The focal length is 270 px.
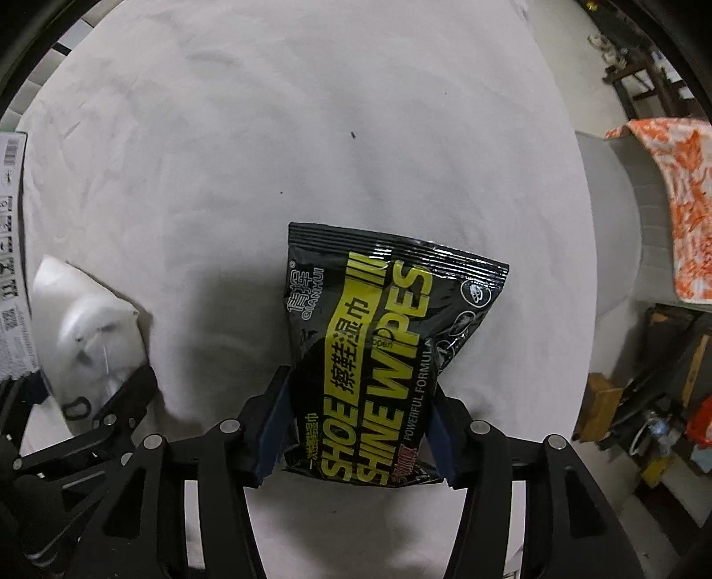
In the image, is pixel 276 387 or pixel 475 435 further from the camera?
pixel 276 387

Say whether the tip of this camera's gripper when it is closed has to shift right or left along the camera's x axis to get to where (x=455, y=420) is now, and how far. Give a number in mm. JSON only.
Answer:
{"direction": "right", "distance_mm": 31}

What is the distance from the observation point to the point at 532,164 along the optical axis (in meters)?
0.087

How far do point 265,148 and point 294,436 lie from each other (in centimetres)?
11.1

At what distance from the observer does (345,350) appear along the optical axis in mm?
83

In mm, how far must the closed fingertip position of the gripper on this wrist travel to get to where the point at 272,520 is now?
116

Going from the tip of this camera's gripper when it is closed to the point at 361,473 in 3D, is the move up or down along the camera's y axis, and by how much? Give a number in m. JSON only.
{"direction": "down", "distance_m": 0.031}

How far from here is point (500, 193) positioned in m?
0.090

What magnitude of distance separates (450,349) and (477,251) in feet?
0.128

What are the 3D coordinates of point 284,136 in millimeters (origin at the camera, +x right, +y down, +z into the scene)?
(-25, -61, 86)

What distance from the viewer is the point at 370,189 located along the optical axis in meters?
0.090

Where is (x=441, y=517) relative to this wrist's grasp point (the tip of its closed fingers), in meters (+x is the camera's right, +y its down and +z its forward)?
(0.056, 0.100, 0.000)

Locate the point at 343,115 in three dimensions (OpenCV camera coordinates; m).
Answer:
(-0.003, -0.069, 0.084)

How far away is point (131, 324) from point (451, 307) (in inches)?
5.28

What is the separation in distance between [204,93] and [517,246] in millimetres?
147

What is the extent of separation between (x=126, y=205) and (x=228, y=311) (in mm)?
77

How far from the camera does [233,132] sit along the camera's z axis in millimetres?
84

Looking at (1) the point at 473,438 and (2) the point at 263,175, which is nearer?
(1) the point at 473,438

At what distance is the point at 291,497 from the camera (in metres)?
0.124

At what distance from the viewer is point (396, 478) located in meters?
0.094

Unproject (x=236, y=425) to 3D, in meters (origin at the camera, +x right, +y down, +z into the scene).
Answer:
(-0.034, 0.036, 0.070)

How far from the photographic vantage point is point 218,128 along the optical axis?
0.275 ft

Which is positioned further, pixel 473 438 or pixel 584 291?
pixel 584 291

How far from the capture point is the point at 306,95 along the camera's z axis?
0.267 feet

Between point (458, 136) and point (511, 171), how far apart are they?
1.03 inches
